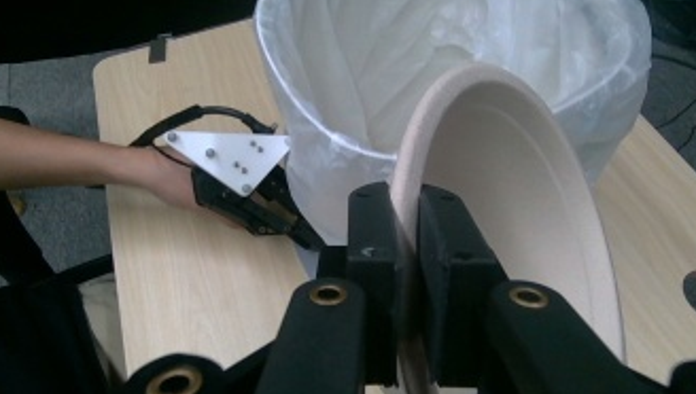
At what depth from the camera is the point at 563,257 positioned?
0.20 metres

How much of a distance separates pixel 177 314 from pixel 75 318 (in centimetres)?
15.6

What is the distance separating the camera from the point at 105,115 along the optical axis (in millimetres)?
556

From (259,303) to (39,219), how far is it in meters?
1.10

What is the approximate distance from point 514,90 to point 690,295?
37.5cm

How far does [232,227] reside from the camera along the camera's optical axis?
0.47m

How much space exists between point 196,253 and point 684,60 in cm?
167.8

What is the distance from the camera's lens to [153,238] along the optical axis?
0.47 m

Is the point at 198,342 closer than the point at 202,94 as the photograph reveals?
Yes

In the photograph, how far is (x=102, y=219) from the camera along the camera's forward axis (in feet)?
4.05

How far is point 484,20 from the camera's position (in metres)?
0.34

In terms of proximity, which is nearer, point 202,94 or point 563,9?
point 563,9

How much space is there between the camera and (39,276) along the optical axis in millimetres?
686

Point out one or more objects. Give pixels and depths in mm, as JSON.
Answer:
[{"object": "bowl", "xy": [529, 195], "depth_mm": 200}, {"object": "bin", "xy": [457, 28], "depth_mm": 367}]

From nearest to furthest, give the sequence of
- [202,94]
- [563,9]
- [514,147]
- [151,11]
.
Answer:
[514,147]
[563,9]
[202,94]
[151,11]

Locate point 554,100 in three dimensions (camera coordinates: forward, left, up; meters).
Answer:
(0.320, -0.145, 0.068)

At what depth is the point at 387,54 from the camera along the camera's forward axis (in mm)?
391

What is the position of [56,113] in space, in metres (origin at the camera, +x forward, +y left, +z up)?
(1.417, 0.898, 0.259)
